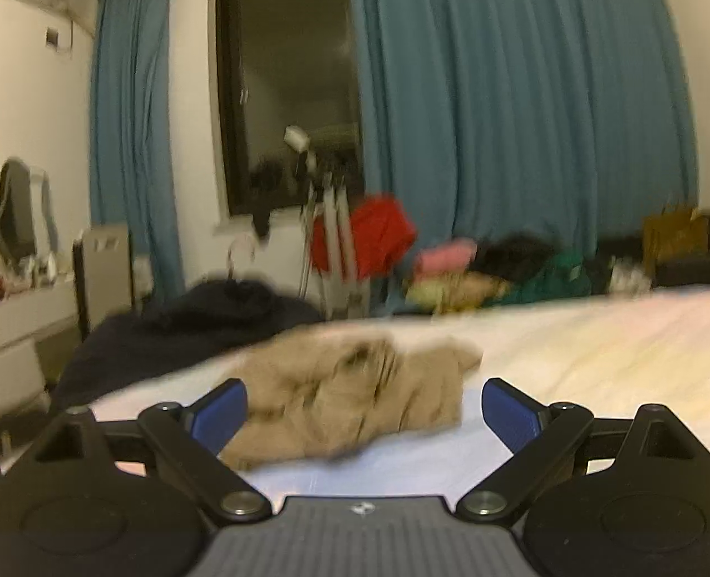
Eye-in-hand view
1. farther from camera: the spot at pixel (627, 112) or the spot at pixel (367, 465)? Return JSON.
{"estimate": "spot at pixel (627, 112)"}
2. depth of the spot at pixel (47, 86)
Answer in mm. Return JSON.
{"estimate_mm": 1387}
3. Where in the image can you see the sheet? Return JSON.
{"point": [609, 351]}
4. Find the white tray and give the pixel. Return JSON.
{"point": null}
